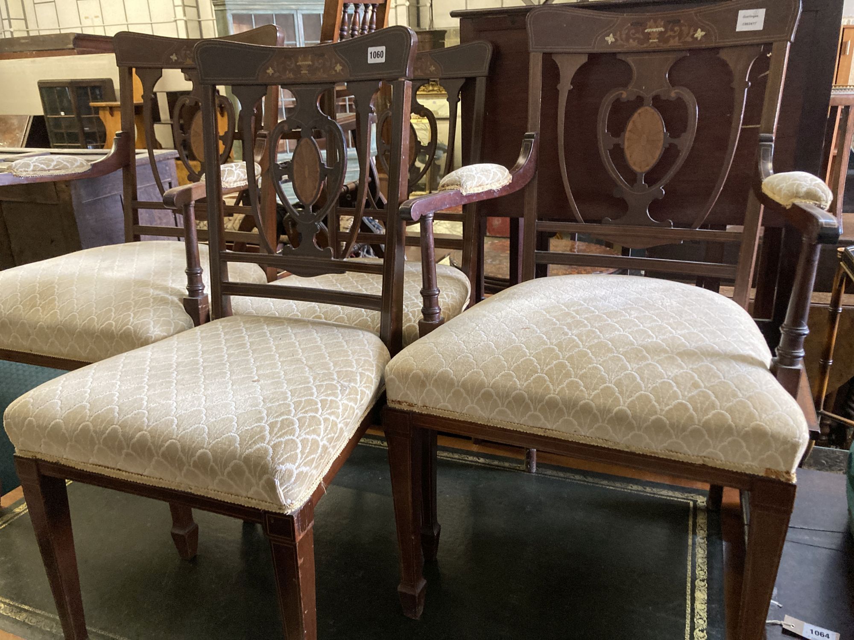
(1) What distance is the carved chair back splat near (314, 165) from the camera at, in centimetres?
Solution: 160.3 centimetres.
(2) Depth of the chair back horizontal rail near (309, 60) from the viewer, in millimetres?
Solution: 1551 millimetres.
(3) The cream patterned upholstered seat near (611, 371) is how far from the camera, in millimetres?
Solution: 1276 millimetres.
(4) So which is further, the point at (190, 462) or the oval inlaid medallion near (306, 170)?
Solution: The oval inlaid medallion near (306, 170).
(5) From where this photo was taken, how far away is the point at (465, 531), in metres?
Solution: 1.782 metres.
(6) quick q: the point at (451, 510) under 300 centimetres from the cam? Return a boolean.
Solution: True
